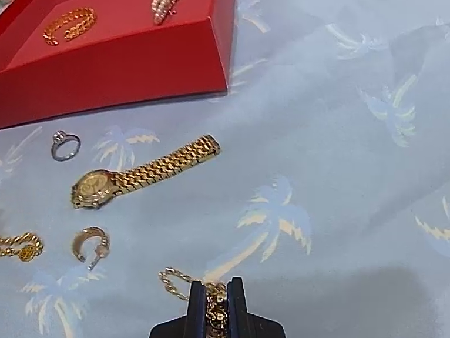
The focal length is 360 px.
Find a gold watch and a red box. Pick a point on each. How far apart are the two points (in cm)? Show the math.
Gold watch: at (99, 186), depth ≈ 17.7 cm
Red box: at (11, 80), depth ≈ 20.2 cm
Offset in the image plane ≈ 10.6 cm
Depth offset = 20.2 − 17.7 = 2.5 cm
Distance = √(offset in the image plane² + depth offset²) = √(10.6² + 2.5²) = 10.9 cm
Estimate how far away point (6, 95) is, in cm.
21.4
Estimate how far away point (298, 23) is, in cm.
25.0
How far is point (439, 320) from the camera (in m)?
0.111
